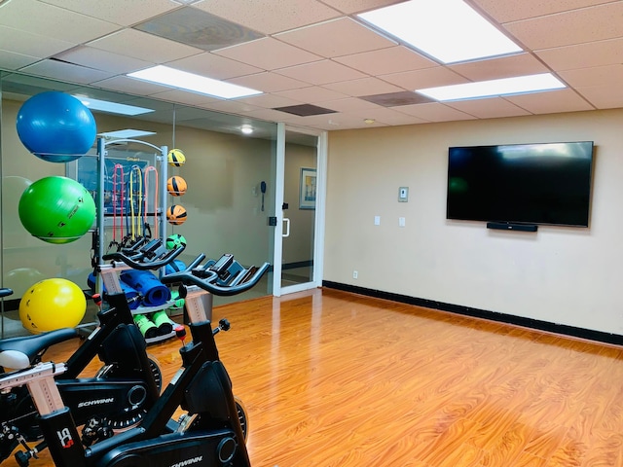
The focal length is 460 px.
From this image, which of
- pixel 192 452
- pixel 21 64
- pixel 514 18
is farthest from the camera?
pixel 21 64

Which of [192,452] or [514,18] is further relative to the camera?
[514,18]

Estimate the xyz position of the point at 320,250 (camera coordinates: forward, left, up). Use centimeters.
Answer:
(738, -15, -27)

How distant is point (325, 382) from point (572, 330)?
3142 mm

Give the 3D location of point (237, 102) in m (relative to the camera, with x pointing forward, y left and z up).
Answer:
(5.20, 0.83, 1.47)

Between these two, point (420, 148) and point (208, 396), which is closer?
point (208, 396)

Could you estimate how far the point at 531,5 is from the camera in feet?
7.86

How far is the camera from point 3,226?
4164 millimetres

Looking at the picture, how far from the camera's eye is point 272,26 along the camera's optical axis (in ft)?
9.32

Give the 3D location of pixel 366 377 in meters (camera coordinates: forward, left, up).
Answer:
(3.83, -0.45, -1.19)

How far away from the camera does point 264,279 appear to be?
22.4 ft

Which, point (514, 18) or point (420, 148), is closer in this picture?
point (514, 18)

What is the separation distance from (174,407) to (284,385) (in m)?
1.58

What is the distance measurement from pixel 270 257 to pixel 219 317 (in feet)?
4.84

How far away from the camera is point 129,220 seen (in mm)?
4918

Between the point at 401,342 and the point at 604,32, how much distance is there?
3193 millimetres

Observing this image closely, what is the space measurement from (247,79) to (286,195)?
9.35ft

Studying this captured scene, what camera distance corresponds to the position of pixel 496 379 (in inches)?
152

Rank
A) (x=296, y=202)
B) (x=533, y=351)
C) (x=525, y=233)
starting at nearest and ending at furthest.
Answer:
1. (x=533, y=351)
2. (x=525, y=233)
3. (x=296, y=202)

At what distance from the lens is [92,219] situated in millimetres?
3775

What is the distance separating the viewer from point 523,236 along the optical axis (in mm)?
5441

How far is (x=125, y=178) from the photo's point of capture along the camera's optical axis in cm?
490

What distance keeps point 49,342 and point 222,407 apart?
3.00ft
